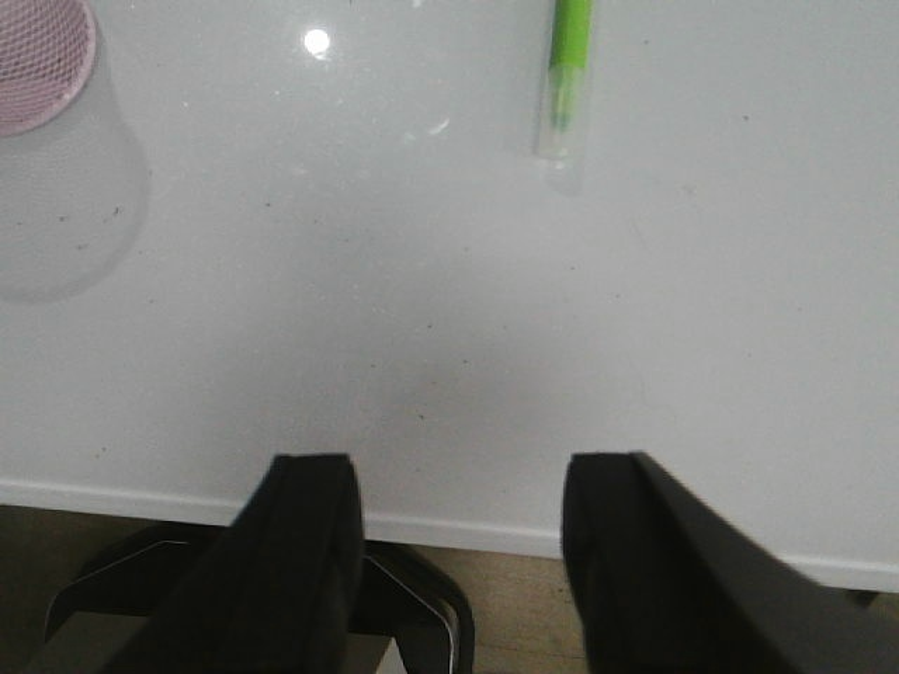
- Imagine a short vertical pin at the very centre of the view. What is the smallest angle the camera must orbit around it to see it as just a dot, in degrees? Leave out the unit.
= 8
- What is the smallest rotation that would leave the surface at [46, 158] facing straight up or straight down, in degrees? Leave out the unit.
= 0
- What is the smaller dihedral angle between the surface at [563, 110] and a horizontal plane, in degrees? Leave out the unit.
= 0
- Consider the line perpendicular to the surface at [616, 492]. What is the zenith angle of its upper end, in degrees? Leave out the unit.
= 62
